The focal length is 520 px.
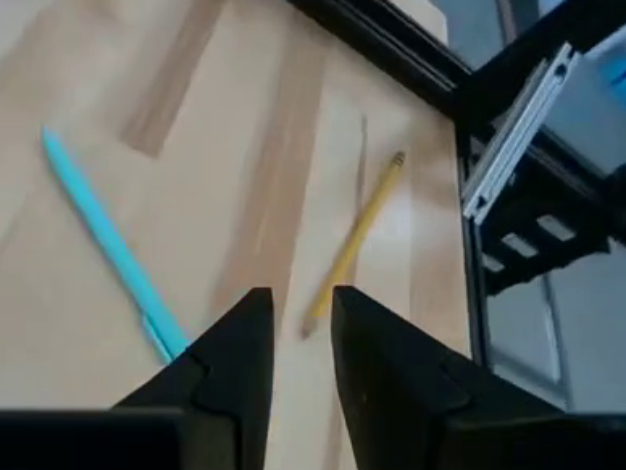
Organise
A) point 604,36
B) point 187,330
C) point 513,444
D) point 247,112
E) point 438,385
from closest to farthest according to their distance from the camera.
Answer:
point 513,444
point 438,385
point 187,330
point 247,112
point 604,36

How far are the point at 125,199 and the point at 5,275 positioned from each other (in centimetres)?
6.7

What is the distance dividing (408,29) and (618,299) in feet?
7.855

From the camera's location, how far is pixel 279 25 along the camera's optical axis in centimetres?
40.0

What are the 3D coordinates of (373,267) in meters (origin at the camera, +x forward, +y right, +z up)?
(0.336, 0.037, -0.020)

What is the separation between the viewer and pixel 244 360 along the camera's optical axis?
0.072 m

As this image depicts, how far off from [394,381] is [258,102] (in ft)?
0.966

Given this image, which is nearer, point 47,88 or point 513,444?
point 513,444

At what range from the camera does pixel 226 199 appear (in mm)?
285

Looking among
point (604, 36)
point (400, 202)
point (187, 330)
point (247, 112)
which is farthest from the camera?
point (604, 36)

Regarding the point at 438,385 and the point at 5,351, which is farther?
the point at 5,351

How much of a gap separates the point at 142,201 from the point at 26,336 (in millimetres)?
86

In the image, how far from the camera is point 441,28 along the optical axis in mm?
591

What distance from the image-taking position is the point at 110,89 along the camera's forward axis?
269 millimetres

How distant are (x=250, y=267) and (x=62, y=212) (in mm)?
98

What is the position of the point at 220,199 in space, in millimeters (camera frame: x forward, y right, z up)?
(282, -51, 19)

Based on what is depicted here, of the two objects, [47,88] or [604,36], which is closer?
[47,88]

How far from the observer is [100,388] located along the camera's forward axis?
199 mm

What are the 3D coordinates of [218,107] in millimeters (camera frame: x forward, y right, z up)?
(314, -58, 78)

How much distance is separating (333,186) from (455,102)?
0.206m

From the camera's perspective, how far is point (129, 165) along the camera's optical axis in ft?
0.836

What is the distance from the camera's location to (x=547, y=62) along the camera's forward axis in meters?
0.446

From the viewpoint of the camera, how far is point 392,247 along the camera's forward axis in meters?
0.357
